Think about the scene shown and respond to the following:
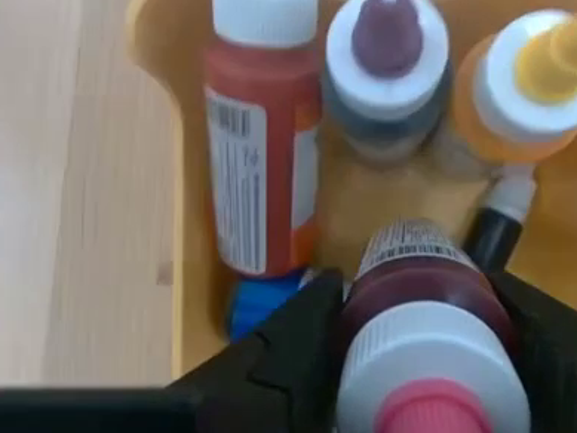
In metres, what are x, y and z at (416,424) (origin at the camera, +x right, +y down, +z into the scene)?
(0.016, 0.026, 0.059)

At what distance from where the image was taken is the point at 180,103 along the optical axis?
0.501 ft

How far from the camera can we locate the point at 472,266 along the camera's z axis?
0.306 feet

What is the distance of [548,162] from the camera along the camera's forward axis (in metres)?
0.17

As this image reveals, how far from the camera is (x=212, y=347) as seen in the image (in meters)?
0.17

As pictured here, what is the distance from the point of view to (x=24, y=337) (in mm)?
230

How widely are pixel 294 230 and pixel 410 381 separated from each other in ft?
0.33

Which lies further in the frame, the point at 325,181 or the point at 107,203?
the point at 107,203

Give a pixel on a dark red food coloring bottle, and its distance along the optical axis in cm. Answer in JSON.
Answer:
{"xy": [427, 340], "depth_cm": 6.6}

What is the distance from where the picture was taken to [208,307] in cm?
16.8

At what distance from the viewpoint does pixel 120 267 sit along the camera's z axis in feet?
0.73

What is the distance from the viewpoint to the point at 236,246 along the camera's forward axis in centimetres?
16.8

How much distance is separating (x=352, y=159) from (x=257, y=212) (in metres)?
0.06

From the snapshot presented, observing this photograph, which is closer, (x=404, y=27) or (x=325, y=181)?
(x=404, y=27)

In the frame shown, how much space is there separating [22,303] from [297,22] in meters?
0.18

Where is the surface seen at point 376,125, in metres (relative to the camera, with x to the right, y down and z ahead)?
(0.022, -0.023, 0.119)

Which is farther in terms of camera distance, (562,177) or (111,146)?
(111,146)

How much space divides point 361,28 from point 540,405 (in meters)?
0.08
